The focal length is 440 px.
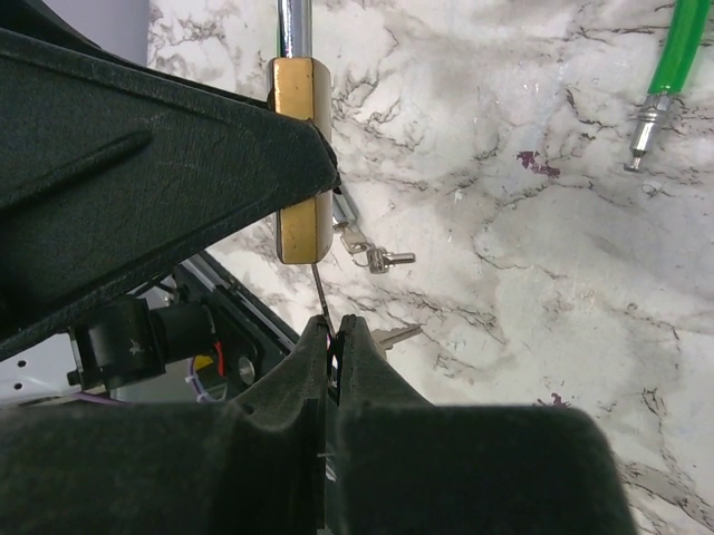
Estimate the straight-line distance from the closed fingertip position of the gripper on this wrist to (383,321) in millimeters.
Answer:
178

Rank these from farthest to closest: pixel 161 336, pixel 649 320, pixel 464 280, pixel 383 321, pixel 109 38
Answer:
1. pixel 109 38
2. pixel 161 336
3. pixel 383 321
4. pixel 464 280
5. pixel 649 320

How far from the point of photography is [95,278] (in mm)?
88

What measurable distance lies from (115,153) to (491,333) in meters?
0.230

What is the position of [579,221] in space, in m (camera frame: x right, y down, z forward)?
(0.111, -0.025, 0.221)

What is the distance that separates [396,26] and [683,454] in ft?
0.944

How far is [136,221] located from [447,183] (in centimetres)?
21.3

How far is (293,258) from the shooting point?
4.02 inches

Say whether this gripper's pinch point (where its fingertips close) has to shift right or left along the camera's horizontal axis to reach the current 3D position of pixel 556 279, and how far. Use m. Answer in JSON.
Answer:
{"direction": "right", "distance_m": 0.111}

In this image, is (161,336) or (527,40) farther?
(161,336)

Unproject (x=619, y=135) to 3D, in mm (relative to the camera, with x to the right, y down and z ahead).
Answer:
(122, -64, 204)

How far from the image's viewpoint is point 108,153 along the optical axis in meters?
0.081

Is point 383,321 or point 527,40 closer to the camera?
point 527,40

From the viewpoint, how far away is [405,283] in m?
0.305

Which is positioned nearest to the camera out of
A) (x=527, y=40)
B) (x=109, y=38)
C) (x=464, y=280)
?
(x=527, y=40)

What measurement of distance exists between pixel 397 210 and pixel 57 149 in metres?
0.236

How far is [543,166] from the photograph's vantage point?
0.753ft

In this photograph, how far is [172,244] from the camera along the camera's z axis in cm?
8.8

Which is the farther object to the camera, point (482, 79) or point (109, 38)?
point (109, 38)

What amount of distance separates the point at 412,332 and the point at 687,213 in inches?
6.59

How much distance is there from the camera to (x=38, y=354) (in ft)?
1.206

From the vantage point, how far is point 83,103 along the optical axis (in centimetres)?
8.0

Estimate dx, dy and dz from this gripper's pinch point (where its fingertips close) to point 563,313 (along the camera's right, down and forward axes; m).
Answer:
(0.115, 0.004, 0.084)

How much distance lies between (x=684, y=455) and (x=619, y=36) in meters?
0.198

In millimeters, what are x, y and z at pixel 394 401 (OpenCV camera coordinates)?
(6, 23, 78)

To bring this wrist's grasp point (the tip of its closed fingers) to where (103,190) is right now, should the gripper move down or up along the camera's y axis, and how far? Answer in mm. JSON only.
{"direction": "up", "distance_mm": 35}

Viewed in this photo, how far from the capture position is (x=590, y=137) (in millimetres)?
212
